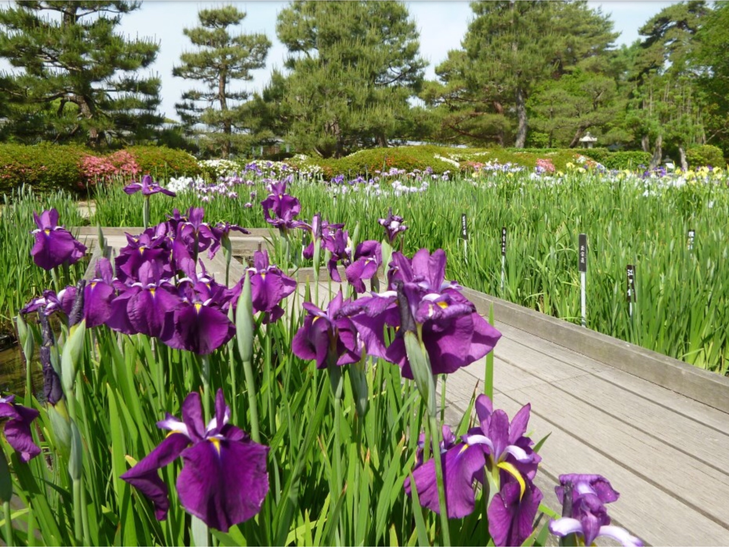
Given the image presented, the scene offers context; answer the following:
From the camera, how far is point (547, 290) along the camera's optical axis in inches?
143

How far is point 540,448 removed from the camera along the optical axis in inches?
78.8

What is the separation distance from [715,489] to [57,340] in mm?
2156

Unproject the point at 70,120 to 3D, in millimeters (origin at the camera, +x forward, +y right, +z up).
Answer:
(20344, -10712, 5559)

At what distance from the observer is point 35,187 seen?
12.3 meters

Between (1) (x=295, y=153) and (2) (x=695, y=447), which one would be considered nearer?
(2) (x=695, y=447)

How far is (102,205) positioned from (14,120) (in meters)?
16.7

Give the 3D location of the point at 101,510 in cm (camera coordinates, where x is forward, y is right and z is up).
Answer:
(119, -56, -51)

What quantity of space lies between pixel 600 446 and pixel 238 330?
61.5 inches

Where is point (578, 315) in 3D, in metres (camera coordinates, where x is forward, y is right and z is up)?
(3.44, 1.31, -0.26)

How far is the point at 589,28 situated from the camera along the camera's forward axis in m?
43.3

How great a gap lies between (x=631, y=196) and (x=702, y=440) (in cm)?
412

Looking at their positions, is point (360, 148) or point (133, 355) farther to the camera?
point (360, 148)

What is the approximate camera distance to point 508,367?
2.83 m

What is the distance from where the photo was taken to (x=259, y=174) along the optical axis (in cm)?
850

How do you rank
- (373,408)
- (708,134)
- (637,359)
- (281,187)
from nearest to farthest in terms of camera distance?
(373,408)
(637,359)
(281,187)
(708,134)

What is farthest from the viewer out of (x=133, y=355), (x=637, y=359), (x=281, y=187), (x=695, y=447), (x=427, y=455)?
(x=281, y=187)

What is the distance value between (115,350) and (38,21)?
2383 cm

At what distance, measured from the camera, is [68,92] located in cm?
2089

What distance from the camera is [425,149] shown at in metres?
19.1

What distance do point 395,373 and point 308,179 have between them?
8.64 meters

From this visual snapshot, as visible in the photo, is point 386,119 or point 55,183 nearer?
point 55,183

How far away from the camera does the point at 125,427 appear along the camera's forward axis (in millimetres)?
1349
